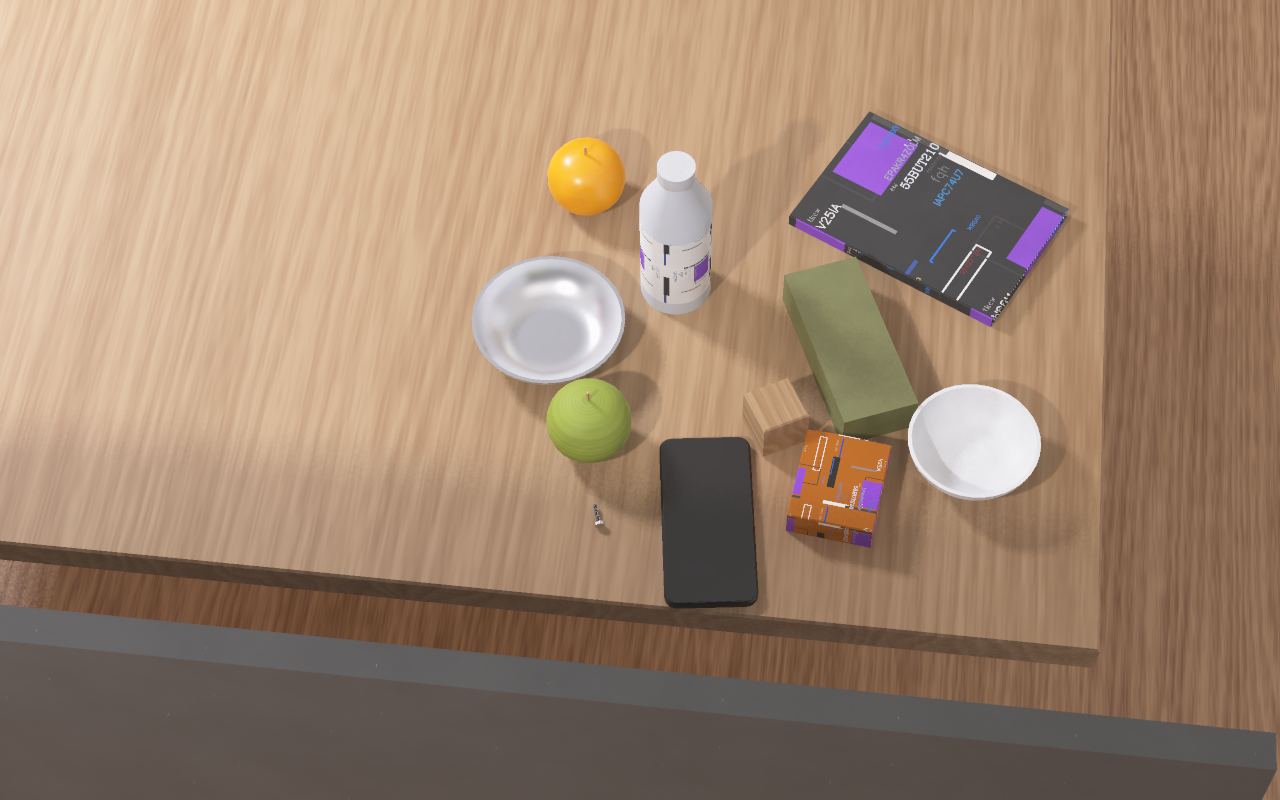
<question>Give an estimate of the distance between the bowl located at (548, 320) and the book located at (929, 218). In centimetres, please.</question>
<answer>About 33 centimeters, straight-line.</answer>
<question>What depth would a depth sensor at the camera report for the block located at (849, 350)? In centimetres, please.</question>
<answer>Roughly 198 centimeters from the viewpoint.</answer>
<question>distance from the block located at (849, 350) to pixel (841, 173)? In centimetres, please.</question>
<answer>About 19 centimeters, straight-line.</answer>
